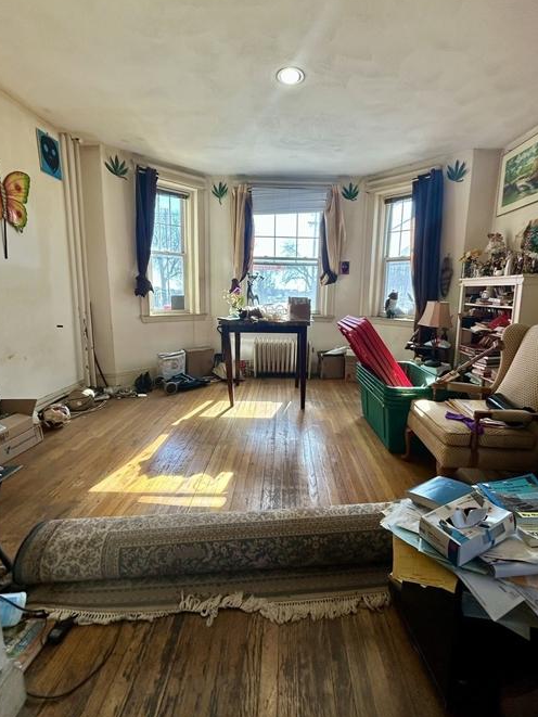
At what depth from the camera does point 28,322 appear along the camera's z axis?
289cm

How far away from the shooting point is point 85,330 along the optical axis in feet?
12.0

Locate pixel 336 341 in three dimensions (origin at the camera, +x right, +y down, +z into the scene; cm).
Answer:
(99, -26, 463)

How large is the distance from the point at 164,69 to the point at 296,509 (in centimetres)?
291

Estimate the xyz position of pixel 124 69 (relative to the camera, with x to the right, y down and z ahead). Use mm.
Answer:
(-992, -1991, 2198)

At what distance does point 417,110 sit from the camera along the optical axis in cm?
256

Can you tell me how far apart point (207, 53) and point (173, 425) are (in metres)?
2.73

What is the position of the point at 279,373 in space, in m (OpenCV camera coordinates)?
(0.16, 0.20, 4.52)

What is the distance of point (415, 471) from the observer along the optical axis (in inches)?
84.2

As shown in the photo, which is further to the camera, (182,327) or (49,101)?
(182,327)

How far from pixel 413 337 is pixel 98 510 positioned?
3.33 m

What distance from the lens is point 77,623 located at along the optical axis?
119 cm

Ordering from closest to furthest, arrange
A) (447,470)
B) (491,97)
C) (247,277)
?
(447,470) → (491,97) → (247,277)

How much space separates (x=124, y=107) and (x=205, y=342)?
276 cm

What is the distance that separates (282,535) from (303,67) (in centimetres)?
280

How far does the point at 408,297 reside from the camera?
13.7 ft

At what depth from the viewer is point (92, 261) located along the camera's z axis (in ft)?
12.0

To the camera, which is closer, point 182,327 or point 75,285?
point 75,285

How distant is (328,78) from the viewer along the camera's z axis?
7.25 feet

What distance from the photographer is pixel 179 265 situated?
4.43 metres

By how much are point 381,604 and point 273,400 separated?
240 centimetres

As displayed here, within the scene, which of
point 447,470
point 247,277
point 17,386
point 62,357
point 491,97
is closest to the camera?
point 447,470

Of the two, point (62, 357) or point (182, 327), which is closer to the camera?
point (62, 357)
